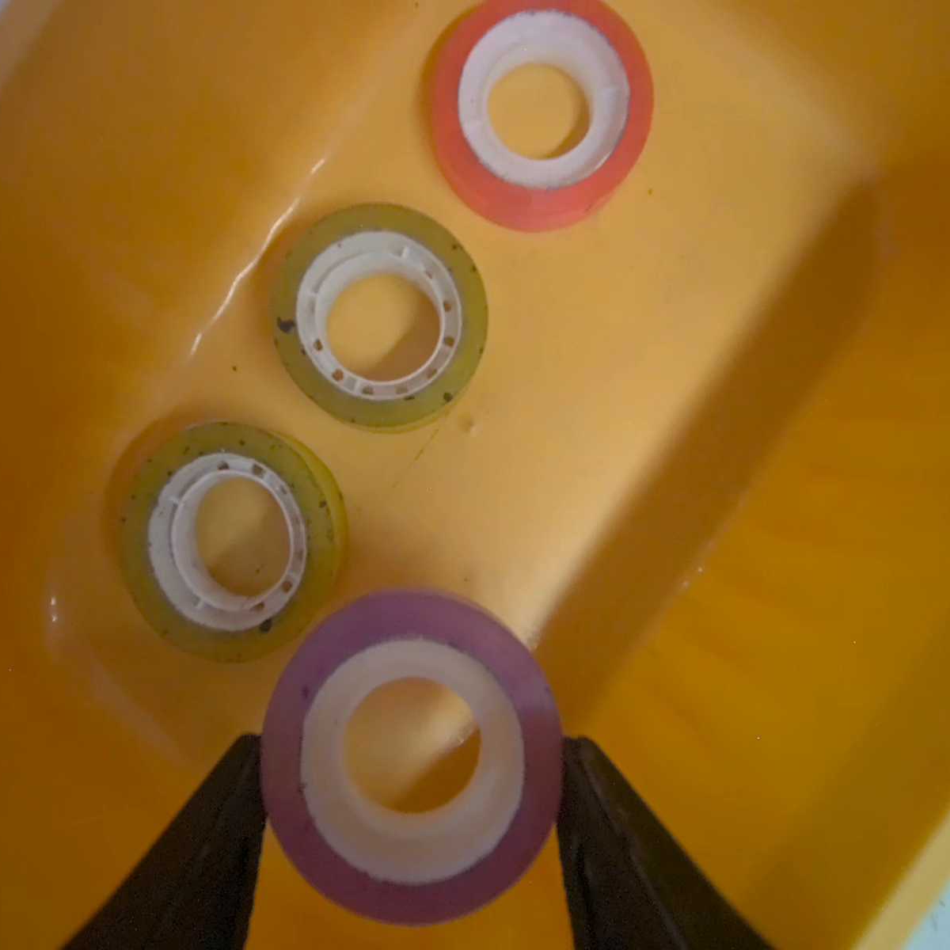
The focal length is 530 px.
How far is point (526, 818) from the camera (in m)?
0.087
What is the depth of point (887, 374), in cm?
12.5
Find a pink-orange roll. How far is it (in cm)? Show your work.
Location: (542, 112)
Opposite edges: (432, 115), (651, 115)
Size in pixels = 651 - 432 = 219 px
Real size: about 5.2 cm
Depth = focal length * real size / size in pixels = 530 * 5.2 / 219 = 12.6 cm
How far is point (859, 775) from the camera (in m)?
0.084
